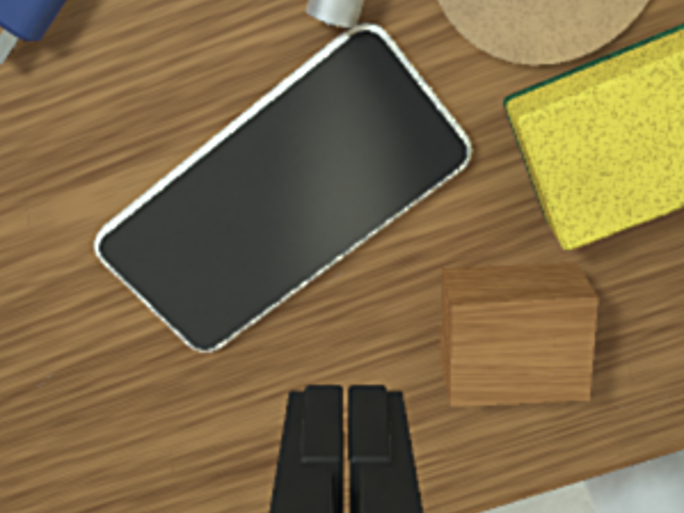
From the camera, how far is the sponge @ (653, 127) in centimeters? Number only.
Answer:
33.6
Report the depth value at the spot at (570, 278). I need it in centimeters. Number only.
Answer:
38.3
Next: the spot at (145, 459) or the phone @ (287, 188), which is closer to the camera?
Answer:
phone @ (287, 188)
